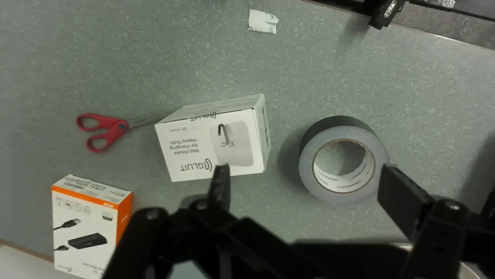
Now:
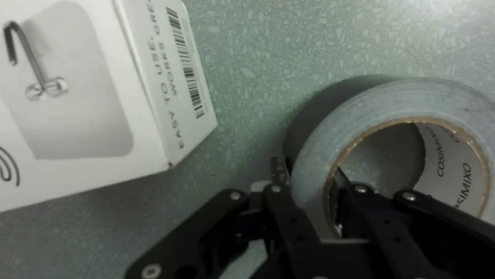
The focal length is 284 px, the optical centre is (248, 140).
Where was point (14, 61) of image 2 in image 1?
[219, 134]
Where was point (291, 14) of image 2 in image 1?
[310, 105]
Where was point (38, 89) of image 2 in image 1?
[225, 143]
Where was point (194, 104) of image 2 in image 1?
[266, 142]
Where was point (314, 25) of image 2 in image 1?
[320, 110]
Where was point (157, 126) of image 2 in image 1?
[261, 158]
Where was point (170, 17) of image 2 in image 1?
[262, 110]
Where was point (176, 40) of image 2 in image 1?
[263, 119]
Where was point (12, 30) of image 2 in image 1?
[221, 126]
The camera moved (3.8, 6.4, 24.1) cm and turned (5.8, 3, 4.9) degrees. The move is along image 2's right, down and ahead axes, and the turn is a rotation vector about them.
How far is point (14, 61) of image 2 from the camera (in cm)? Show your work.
Match in image 1: (219, 134)
Lens distortion: small
Without the rotation = (219, 134) rotated by (-5.8, -3, -4.9) degrees = (205, 166)
Parallax in x = 205 − 14 = 191 px
Pixels from centre = 205 − 248 = -43 px
Depth = (focal length × move right − pixels from centre × move ahead) / parallax = (284 × 3.8 − (-43) × 24.1) / 191 = (1079.2 − (-1036.3)) / 191 = 2115.5 / 191 = 11.1 cm
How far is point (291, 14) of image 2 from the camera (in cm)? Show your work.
Match in image 1: (310, 105)
Lens distortion: small
Without the rotation = (310, 105) rotated by (-5.8, -3, -4.9) degrees = (292, 130)
Parallax in y = 130 − 14 = 116 px
Pixels from centre = 130 − 140 = -10 px
Depth = (focal length × move down − pixels from centre × move ahead) / parallax = (284 × 6.4 − (-10) × 24.1) / 116 = (1817.6 − (-241)) / 116 = 2058.6 / 116 = 17.7 cm
